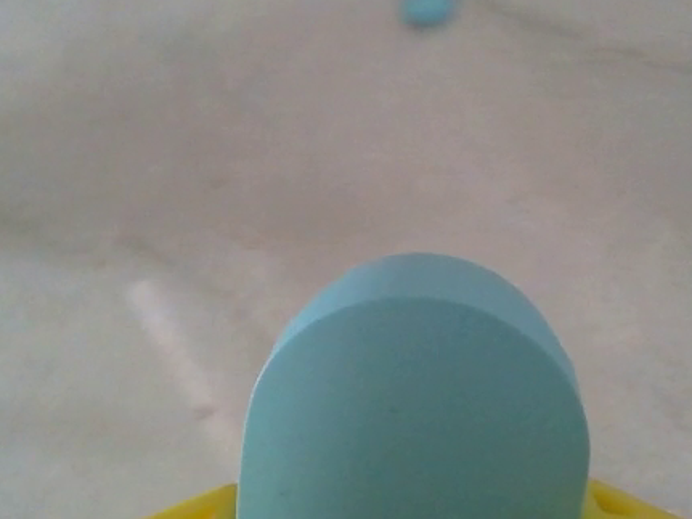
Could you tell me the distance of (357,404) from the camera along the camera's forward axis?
2.69 inches

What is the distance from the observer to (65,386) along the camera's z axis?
1.031 ft

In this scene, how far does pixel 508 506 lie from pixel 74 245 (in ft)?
0.969

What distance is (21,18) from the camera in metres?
0.338

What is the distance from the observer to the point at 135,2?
322 millimetres

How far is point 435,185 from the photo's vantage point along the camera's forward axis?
0.275m

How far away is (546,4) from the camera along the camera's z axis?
269 millimetres

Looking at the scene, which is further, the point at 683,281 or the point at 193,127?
the point at 193,127

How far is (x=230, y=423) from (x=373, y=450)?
0.771 feet

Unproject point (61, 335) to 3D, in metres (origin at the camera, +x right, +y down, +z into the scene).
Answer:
(-0.139, 0.037, 0.317)

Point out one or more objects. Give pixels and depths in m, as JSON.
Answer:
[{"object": "charging case", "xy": [411, 474], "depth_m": 0.068}]

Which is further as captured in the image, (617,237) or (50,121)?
(50,121)

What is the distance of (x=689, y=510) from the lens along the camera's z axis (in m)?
0.237

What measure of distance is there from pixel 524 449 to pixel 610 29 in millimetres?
245

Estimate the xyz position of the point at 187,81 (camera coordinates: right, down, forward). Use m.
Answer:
(-0.076, -0.085, 0.311)

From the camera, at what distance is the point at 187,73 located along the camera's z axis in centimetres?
31.1

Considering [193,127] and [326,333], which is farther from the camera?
[193,127]
